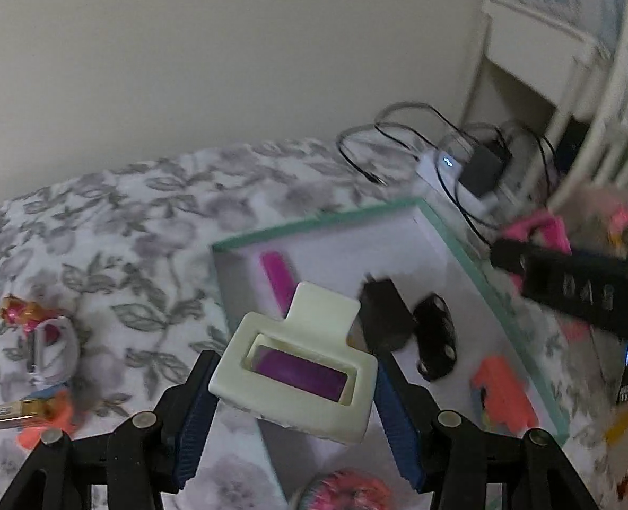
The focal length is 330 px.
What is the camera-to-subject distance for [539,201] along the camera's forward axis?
38.7 centimetres

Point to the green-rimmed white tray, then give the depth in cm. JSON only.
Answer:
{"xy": [321, 222], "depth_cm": 31.0}

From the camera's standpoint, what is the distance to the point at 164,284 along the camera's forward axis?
276 millimetres

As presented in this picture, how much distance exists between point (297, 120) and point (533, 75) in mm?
358

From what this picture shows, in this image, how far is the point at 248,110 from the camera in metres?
0.430

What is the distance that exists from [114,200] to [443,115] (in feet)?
1.779

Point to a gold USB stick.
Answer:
(11, 411)

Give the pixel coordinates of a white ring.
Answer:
(53,352)

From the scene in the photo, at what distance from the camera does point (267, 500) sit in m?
0.174

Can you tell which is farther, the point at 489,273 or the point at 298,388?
the point at 489,273

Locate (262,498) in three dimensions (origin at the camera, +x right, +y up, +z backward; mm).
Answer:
(-32, -165, -175)

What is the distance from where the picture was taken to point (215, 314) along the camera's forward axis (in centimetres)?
26.3

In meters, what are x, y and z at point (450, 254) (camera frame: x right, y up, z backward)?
(0.139, 0.002, -0.312)

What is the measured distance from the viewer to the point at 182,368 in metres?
0.230

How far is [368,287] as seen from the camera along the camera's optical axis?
0.248 meters

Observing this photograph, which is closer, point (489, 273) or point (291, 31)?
point (489, 273)

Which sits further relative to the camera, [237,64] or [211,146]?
[211,146]

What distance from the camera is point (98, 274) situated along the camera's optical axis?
0.273 metres

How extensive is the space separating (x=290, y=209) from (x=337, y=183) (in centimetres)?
7.2

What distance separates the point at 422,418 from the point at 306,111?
0.466 metres
